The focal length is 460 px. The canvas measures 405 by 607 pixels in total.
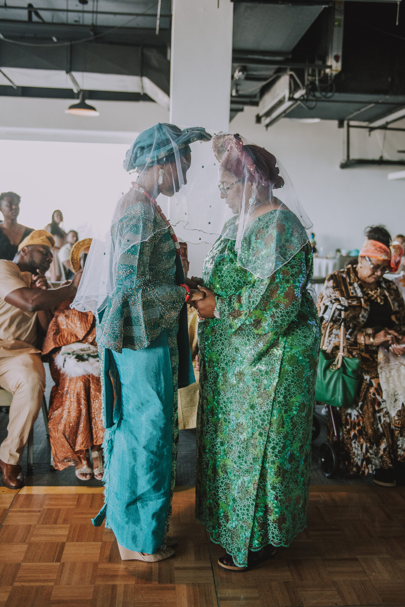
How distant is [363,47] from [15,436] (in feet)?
20.3

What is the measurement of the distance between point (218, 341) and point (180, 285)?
0.87ft

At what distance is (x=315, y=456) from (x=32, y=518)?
5.57ft

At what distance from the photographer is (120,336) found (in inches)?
61.8

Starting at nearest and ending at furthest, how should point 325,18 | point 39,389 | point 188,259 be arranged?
point 39,389, point 188,259, point 325,18

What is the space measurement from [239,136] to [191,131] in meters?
0.18

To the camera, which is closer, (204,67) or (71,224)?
(204,67)

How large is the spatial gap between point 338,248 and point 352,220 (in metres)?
0.80

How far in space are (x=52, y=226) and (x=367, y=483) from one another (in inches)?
258

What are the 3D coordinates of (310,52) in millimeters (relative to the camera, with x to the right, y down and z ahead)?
(1372, -3205, 5828)

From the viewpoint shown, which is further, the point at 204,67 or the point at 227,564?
the point at 204,67

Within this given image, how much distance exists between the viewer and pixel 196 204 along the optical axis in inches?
67.9

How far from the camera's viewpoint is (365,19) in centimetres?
557

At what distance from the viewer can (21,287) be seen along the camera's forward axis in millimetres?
2484

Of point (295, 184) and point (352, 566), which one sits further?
point (295, 184)

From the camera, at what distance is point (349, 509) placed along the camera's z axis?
226 centimetres

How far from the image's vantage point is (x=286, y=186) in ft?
5.56

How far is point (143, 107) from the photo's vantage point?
8.93 metres

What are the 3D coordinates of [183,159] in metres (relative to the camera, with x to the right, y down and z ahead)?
(-0.07, -0.50, 1.61)

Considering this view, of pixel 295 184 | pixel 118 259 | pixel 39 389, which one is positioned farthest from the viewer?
pixel 295 184

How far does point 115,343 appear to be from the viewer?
1567mm

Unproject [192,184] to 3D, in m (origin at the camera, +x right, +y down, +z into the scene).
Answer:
(-0.04, -0.44, 1.69)

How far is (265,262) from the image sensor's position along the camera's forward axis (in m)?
1.59
